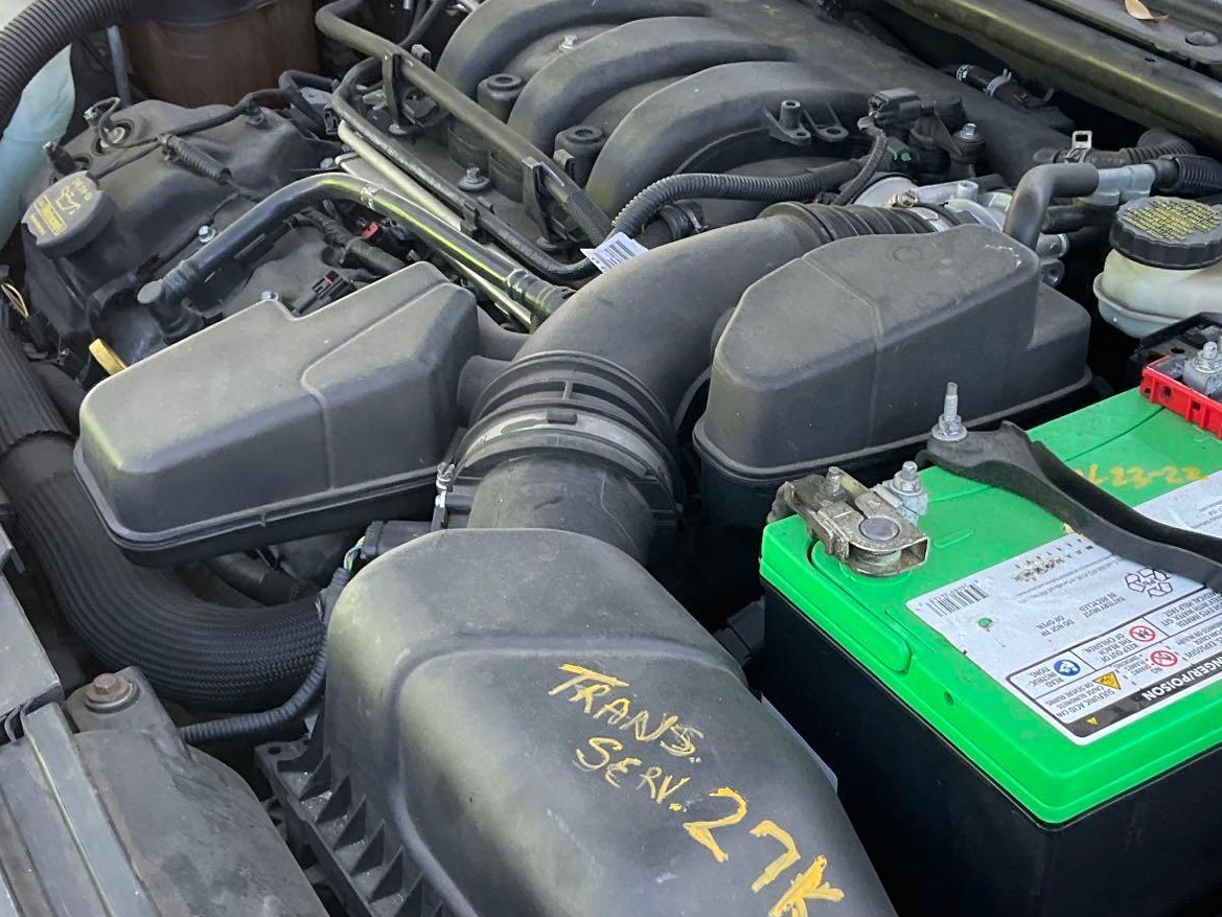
Query: Tell me how far into the scene the metal clamp at 853,522 sits, measured from the camera. A rough figure will do.
Result: I'd say 80 cm.
Query: what depth is the green car battery at
A rough figure will do.
Result: Roughly 75 cm.
Query: what depth is the corrugated hose sleeve at 69,520 at
A rough figure will do.
Result: It's about 105 cm away.
